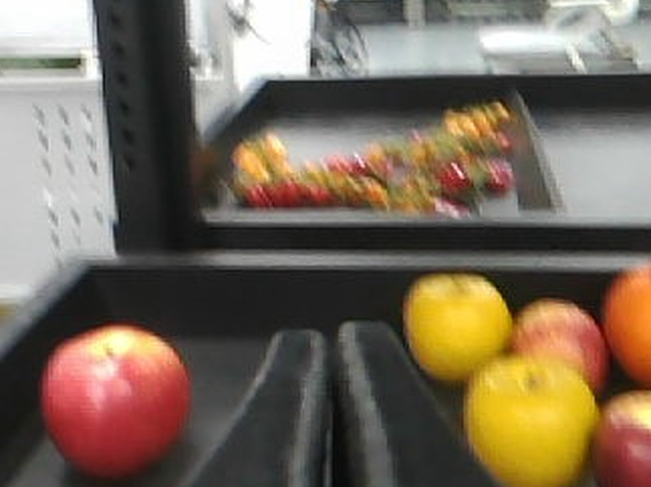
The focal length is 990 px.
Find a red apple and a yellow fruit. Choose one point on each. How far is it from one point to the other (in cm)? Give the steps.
Red apple: at (115, 383), depth ~ 63.4 cm
Yellow fruit: at (531, 407), depth ~ 60.9 cm
Difference in the image plane ~ 26.1 cm
Depth difference = 63.4 - 60.9 = 2.5 cm
Total distance = sqrt(difference in the image plane**2 + depth difference**2) = sqrt(26.1**2 + 2.5**2) = 26.2 cm
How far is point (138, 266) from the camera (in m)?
0.86
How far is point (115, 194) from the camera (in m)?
0.88
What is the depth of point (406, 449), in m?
0.09
